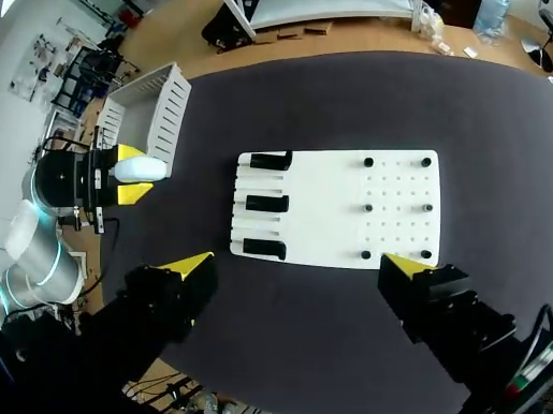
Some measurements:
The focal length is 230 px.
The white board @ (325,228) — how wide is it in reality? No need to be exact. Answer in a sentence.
The white board @ (325,228) is approximately 0.16 m in width.
